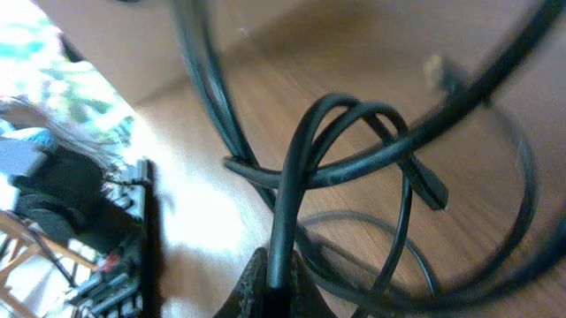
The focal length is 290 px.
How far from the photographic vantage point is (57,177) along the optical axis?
310 mm

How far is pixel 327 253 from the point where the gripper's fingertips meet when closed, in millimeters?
216

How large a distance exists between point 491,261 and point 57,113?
2744 millimetres

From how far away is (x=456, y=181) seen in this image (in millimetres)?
291

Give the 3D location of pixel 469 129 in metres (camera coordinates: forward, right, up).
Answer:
(0.326, 0.216, 0.034)

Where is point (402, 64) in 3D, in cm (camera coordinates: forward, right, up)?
(45.6, 19.5, 15.0)

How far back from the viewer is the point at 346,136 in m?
0.399

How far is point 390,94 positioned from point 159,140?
47.1 centimetres

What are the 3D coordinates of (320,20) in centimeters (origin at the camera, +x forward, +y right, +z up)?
(70.6, 9.9, 34.1)

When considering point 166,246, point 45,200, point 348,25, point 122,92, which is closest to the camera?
point 45,200

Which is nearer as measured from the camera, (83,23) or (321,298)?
(321,298)

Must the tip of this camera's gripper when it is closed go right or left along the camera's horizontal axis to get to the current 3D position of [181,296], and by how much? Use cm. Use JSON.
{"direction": "left", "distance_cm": 11.5}

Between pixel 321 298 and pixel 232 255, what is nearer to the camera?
pixel 321 298

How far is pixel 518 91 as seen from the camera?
33.4cm

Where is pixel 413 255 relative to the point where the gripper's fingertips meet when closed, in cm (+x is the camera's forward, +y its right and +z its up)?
(16.5, 12.1, -5.4)

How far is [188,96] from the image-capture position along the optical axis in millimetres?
719

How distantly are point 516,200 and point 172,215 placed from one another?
1.381ft

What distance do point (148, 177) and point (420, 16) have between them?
0.584 metres

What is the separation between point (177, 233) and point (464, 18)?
22.46 inches

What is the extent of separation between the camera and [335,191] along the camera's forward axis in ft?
1.127

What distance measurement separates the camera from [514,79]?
1.139ft

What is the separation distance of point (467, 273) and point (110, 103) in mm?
2597

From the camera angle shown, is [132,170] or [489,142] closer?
[489,142]

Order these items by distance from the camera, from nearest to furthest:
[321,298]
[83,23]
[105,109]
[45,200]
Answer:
1. [321,298]
2. [45,200]
3. [83,23]
4. [105,109]

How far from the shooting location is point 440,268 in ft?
0.802

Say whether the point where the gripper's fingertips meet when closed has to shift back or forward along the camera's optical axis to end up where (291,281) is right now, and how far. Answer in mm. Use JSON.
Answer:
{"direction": "back", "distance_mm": 24}

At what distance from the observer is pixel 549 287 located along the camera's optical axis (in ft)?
0.684
